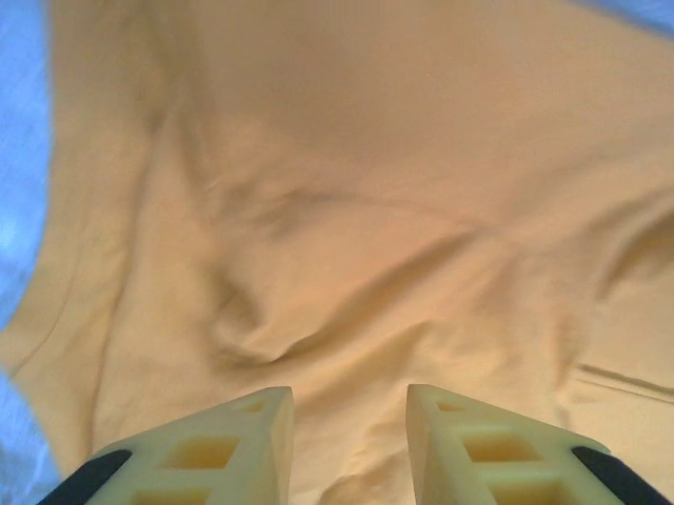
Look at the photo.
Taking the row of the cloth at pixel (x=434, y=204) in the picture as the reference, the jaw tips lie below it.
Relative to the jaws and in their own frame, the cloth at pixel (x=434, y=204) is 40 mm to the right, 10 mm up and 113 mm forward.
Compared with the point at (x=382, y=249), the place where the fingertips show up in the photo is lower.
